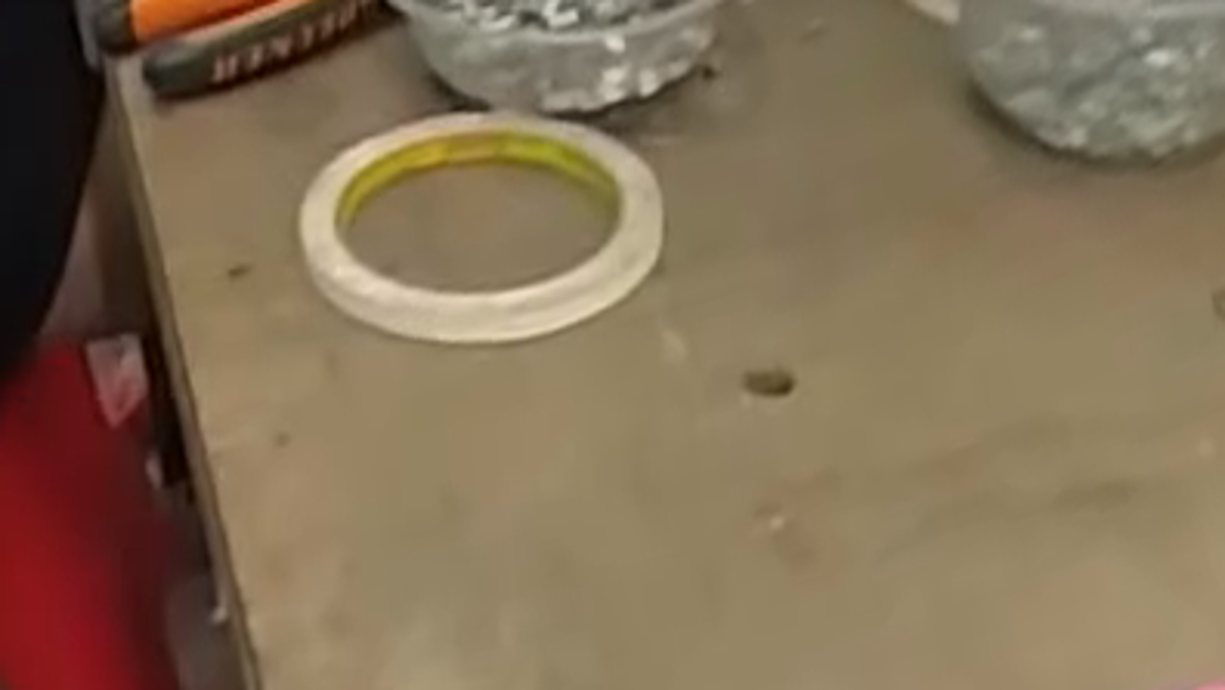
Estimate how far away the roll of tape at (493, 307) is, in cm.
59.5
